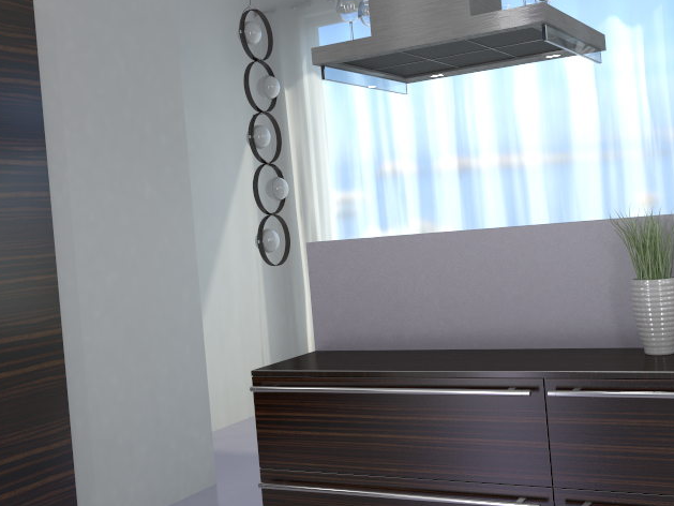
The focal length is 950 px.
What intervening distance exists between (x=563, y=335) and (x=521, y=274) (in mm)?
259

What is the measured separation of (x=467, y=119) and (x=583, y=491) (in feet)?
13.4

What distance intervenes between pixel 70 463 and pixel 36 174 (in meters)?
1.30

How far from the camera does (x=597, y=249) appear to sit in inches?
131

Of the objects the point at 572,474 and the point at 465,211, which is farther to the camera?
the point at 465,211

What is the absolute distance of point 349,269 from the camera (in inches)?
150

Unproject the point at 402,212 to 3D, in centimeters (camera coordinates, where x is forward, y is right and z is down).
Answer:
(695, 48, -29)

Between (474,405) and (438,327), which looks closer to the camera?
(474,405)

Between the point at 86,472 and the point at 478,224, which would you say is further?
the point at 478,224

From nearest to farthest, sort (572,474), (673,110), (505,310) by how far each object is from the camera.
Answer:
(572,474) → (505,310) → (673,110)

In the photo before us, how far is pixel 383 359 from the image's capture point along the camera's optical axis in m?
3.51

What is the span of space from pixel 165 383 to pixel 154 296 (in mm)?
455

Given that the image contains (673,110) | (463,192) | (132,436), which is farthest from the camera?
(463,192)

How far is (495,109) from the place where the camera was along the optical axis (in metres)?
6.52

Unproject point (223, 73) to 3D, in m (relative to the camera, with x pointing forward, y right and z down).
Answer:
(7.02, -0.84, -1.33)

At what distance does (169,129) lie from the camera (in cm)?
507

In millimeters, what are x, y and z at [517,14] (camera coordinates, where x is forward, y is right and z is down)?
(3484, 659, -874)

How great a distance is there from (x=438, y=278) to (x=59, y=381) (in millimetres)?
1780

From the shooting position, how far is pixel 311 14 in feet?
23.6

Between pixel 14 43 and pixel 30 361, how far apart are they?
1382 millimetres

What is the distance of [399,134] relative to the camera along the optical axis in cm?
692

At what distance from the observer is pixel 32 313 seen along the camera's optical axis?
13.4ft

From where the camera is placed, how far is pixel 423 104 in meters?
6.82
